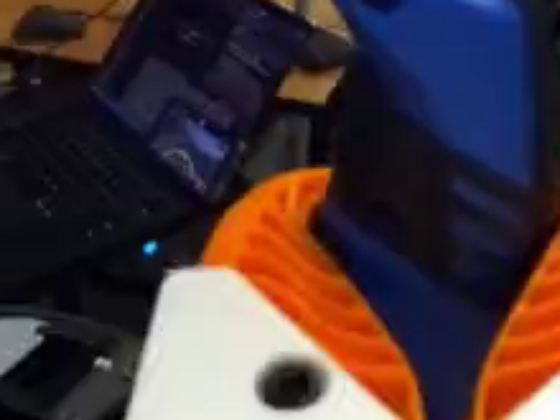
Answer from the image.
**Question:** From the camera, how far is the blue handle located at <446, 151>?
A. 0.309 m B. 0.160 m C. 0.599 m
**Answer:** B

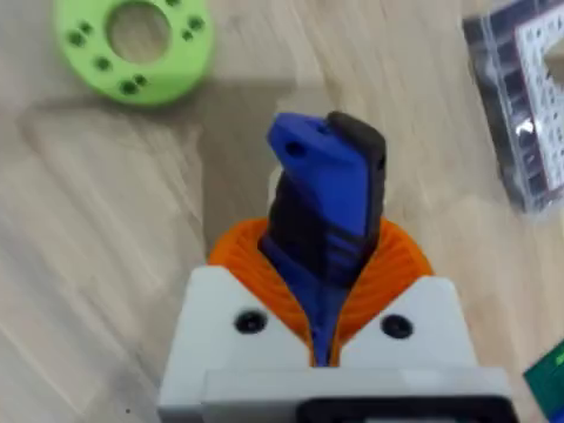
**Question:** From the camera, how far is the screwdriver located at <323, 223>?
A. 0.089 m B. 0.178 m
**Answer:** B

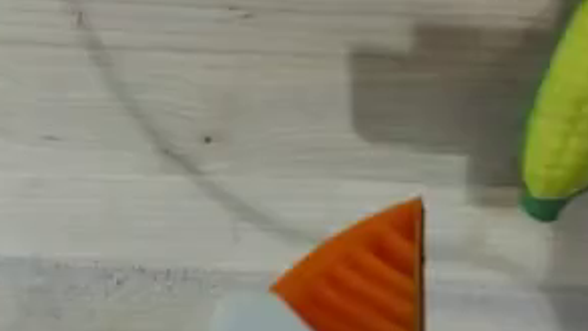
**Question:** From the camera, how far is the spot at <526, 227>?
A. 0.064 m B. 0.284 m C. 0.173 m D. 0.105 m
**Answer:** B

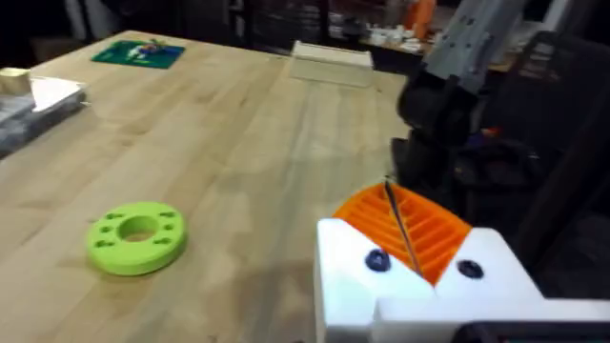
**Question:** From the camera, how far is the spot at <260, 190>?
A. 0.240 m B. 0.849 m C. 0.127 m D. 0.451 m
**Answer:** D

